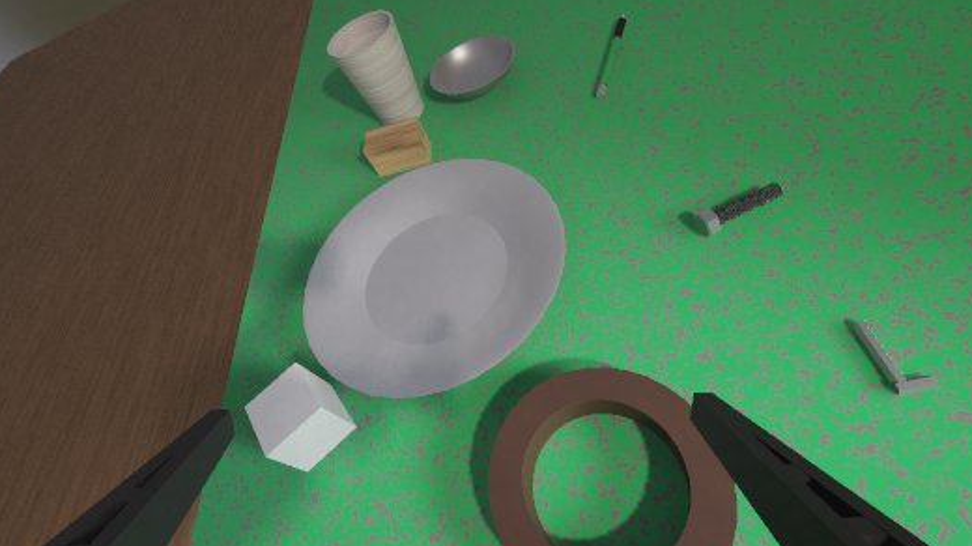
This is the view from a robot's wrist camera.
Operator: how far do I still have to push forward to be even with the bolt
Robot: about 19.3 cm
Operator: What is the lateral distance, with direction, from the gripper tips to the block at x=397, y=146?
Robot: 5.1 cm to the left
Operator: L/R offset to the block at x=300, y=417 from the tips?
Robot: 9.3 cm to the left
Operator: alignment move for the cup?
Robot: 6.7 cm to the left, 10.4 cm up
Operator: distance from fingertips to the roll of tape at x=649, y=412?
Robot: about 16.5 cm
Operator: What's the vertical misalignment between the gripper heading and the pen, seen in the wrist cam?
Robot: 10.9 cm up
